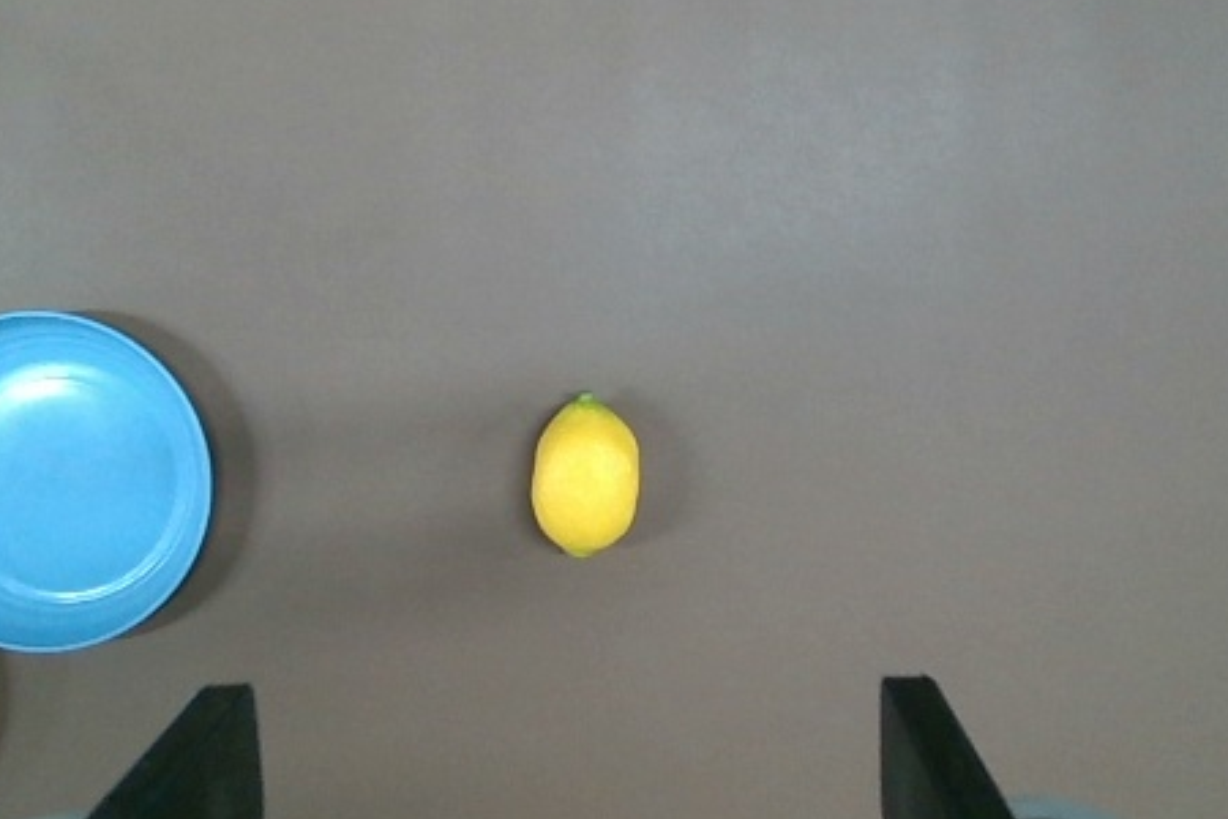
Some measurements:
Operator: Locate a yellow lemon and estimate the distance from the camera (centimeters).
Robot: <585, 473>, 57.4 centimeters
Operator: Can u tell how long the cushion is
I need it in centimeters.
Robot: not in view
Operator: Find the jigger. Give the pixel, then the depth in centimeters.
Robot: no jigger in view
